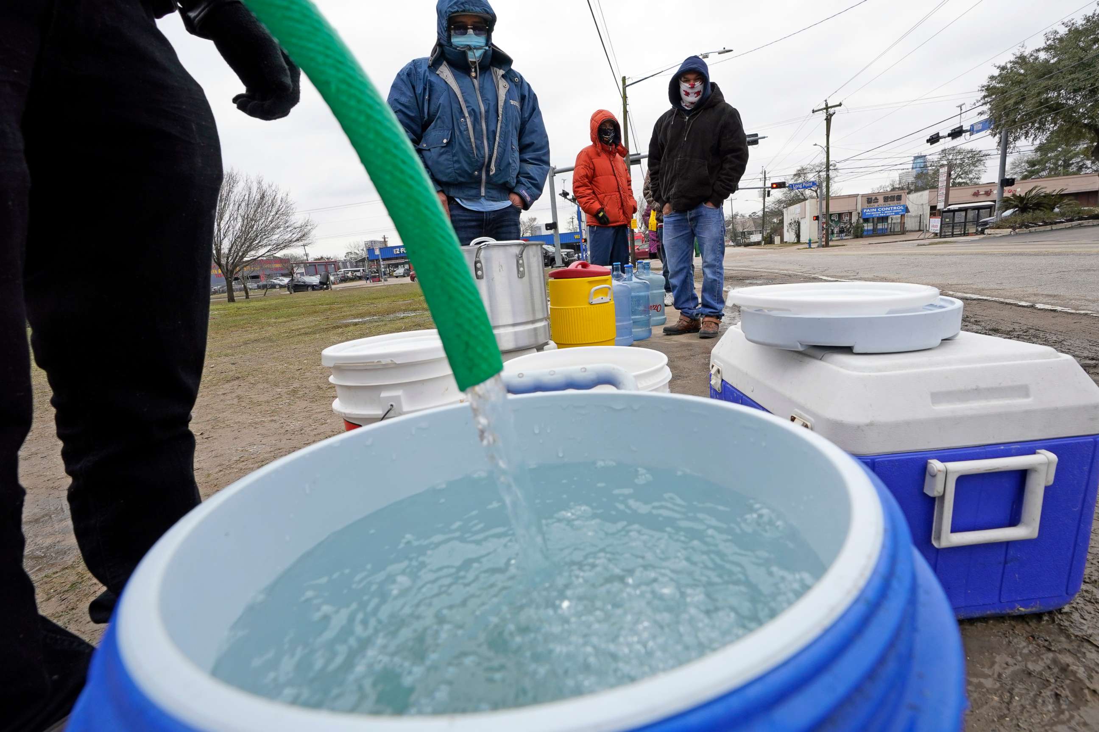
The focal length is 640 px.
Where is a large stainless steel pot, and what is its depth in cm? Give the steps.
Position in the image: (511, 290)
Edge pixels: (492, 239), (532, 347)
Span in pixels = √((532 - 492)² + (347 - 239)²) = 115 px
Actual span ≈ 39.2 cm
Depth = focal length × actual span / span in pixels = 640 × 39.2 / 115 = 218.2 cm
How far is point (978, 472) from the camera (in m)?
1.007
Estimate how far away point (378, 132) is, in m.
0.707
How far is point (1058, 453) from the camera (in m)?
1.014
